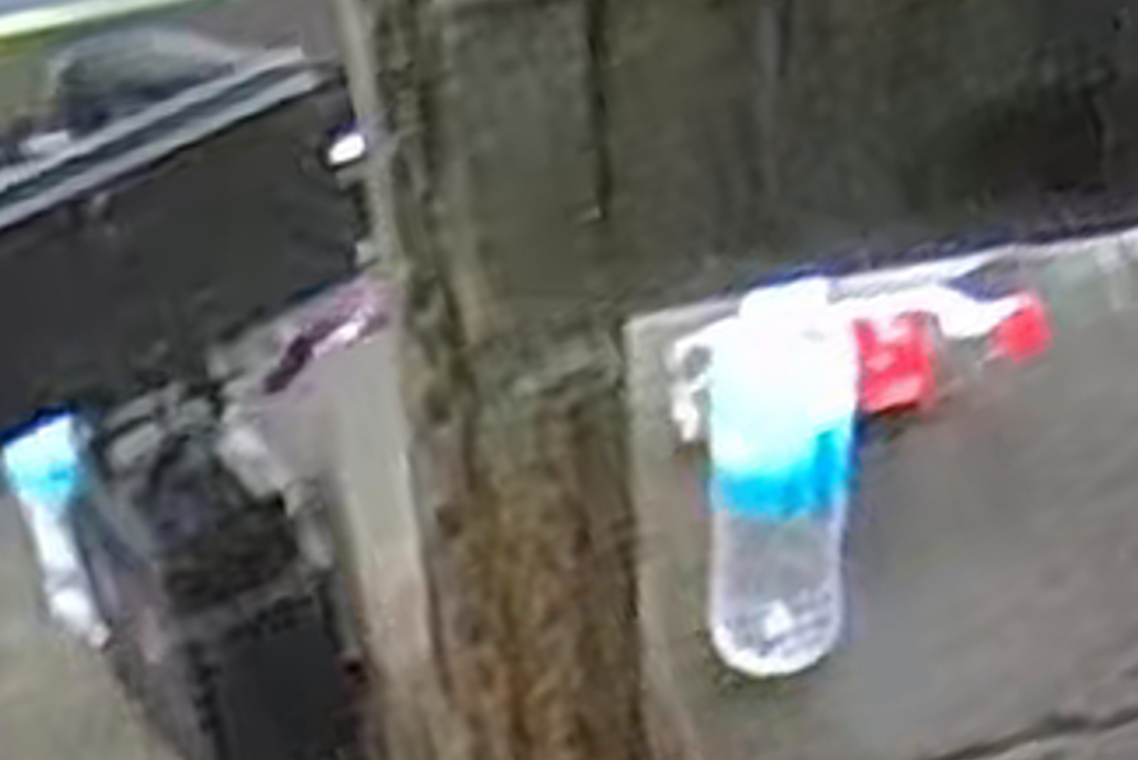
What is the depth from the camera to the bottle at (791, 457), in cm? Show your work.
Opposite edges: (781, 289), (781, 679)
True size parallel to the image plane ≈ 17.4 cm
Size in pixels = 679 - 289 = 390 px
Focal length ≈ 2720 px
Distance = focal length * true size / size in pixels = 2720 * 17.4 / 390 = 121.4 cm
